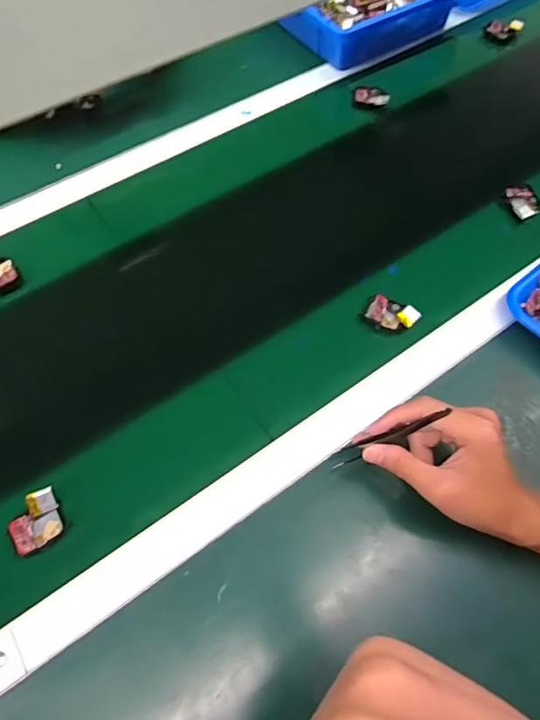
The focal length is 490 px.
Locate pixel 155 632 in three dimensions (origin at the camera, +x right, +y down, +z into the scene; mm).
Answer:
(-89, 212, 385)

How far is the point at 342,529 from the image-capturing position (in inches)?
16.87

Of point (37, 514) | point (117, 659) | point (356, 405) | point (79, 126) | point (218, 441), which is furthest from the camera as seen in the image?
point (79, 126)

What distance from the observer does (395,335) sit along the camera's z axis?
518 mm

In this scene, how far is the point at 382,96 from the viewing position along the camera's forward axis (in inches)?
27.09

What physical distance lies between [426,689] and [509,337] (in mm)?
449

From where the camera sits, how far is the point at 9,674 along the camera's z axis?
371 millimetres

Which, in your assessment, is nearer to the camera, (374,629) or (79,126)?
(374,629)

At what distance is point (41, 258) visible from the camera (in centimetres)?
57.3

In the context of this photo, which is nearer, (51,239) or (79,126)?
(51,239)

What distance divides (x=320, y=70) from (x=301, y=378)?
51.3cm

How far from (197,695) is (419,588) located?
19.1 cm

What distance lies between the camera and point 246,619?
1.287 feet

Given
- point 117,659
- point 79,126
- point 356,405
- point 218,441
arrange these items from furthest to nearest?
point 79,126
point 356,405
point 218,441
point 117,659

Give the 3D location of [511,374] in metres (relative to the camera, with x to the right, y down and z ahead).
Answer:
(0.237, 0.014, 0.485)

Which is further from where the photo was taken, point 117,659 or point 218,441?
point 218,441

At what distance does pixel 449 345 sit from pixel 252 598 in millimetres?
317

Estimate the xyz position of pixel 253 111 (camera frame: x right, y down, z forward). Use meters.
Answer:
(-0.023, -0.346, 0.687)

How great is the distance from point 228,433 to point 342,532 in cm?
13.8

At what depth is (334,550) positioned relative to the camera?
16.63 inches

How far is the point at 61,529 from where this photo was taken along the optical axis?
425mm

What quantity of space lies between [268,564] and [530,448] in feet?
0.87

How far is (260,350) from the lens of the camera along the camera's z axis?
50.6 centimetres
